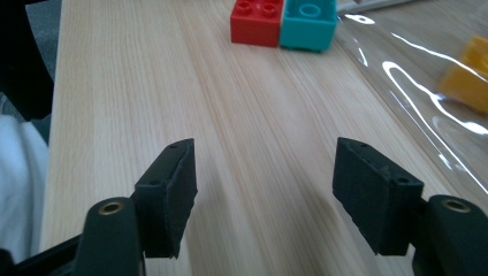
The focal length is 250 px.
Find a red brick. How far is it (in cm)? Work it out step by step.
Position in the image: (257, 21)
Opposite edges: (230, 18), (280, 24)
Size in pixels = √((280 - 230)² + (24 - 18)²) = 50 px
True size ≈ 3.2 cm
Distance from the camera = focal length × true size / size in pixels = 250 × 3.2 / 50 = 16.0 cm
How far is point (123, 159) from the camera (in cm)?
12.3
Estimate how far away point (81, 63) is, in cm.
16.0
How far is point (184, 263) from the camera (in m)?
0.098
